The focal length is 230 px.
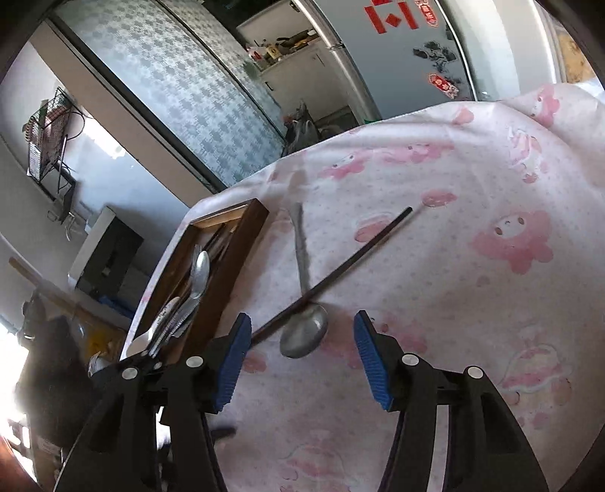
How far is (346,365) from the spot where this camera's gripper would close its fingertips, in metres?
0.043

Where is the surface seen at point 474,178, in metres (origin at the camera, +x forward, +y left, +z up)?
(0.149, -0.146, 0.065)

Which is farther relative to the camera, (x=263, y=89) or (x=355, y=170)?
(x=263, y=89)

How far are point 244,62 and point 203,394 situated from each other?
2238 millimetres

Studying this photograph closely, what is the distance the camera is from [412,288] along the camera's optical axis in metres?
0.138

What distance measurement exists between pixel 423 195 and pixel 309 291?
124 millimetres

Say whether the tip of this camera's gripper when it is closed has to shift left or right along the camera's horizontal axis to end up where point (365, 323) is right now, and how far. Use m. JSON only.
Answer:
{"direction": "right", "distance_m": 0.029}

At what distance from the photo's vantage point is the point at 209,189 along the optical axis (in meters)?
0.862

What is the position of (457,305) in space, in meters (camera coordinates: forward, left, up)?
(0.114, -0.093, -0.030)

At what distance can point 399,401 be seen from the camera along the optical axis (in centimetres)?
6.2

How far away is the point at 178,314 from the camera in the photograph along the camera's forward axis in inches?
9.41

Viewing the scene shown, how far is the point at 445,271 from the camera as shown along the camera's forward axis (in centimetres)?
13.0

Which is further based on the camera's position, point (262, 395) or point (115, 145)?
point (115, 145)

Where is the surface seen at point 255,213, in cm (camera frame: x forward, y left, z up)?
(27.4, 5.6, 5.0)

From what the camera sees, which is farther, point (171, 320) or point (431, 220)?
point (171, 320)

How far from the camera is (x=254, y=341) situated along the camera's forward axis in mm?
185

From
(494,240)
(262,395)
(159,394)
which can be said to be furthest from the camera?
(262,395)

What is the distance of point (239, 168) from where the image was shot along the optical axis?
43.39 inches

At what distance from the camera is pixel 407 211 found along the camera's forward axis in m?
0.172

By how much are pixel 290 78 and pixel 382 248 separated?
199.8 cm

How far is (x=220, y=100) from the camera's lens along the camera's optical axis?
3.521ft

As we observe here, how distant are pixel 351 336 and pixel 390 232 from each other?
0.085 metres

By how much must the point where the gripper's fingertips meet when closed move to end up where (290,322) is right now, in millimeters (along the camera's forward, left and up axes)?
(45, 10, -16)

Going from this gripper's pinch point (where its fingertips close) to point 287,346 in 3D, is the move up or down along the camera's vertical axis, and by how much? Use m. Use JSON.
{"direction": "down", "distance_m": 0.030}

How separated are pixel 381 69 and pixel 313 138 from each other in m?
1.105

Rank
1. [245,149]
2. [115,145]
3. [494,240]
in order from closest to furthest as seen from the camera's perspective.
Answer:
[494,240]
[115,145]
[245,149]
